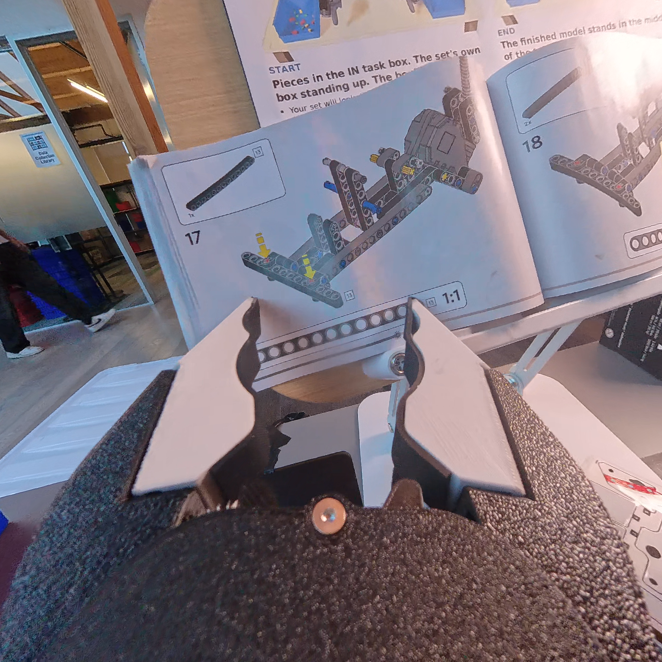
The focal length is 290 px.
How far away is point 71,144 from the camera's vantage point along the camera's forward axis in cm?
283.3

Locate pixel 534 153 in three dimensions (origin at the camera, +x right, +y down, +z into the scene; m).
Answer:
(0.108, -0.094, 0.152)

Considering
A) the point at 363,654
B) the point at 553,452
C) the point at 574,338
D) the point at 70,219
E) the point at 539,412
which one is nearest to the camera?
the point at 363,654

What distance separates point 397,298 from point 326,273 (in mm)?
38

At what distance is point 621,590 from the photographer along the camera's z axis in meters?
0.045

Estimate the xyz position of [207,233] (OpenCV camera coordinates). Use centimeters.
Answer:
(-6.1, -4.8, 14.7)

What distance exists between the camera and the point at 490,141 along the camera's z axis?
5.83 inches

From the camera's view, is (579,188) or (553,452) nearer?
(553,452)

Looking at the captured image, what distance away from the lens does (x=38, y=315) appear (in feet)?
12.809

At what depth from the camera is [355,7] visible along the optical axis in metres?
0.154

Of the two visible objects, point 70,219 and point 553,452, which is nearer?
point 553,452

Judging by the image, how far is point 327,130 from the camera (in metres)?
0.145

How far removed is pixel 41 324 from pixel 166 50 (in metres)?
5.077

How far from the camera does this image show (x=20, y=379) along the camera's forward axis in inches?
93.58

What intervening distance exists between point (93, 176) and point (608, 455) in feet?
13.486

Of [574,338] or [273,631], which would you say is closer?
[273,631]

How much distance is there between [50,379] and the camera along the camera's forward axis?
2.257 metres

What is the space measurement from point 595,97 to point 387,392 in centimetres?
29.8

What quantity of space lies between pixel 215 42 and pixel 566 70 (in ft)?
0.584

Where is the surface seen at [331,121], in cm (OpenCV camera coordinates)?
(0.1, -10.4, 14.5)

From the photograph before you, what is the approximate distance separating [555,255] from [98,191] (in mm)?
4053

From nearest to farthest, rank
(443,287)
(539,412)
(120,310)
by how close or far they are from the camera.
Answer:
(443,287) → (539,412) → (120,310)

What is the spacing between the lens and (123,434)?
0.235 feet
